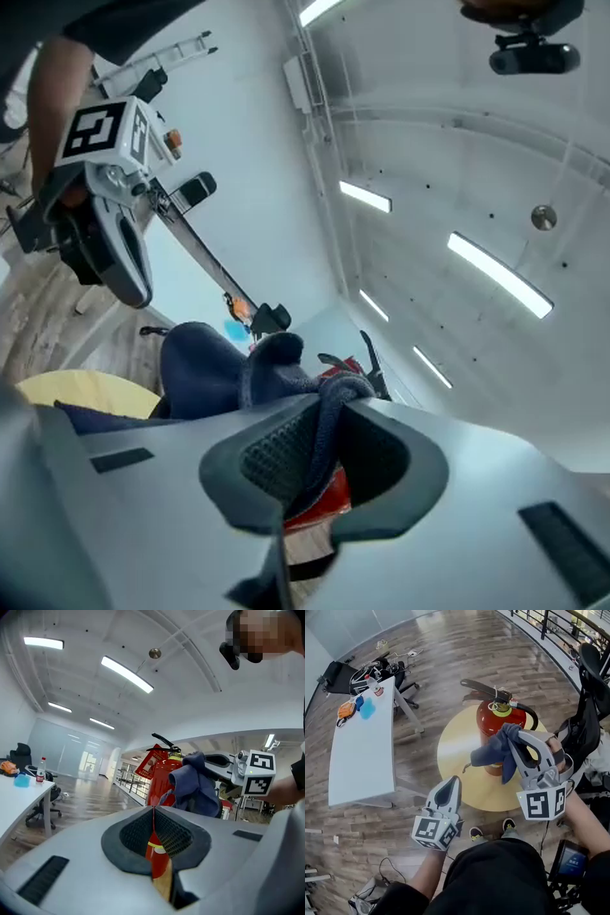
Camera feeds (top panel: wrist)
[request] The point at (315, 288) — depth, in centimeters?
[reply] 604.5cm
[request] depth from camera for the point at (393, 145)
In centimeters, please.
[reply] 239.2cm
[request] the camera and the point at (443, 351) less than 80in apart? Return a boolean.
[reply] False
